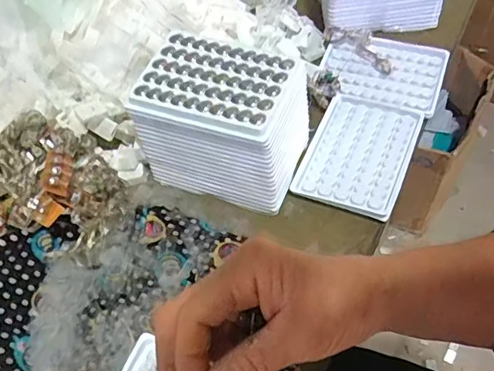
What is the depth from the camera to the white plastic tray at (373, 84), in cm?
54.5
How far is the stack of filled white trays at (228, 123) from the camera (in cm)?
45.3
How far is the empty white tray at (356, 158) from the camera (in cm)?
48.6
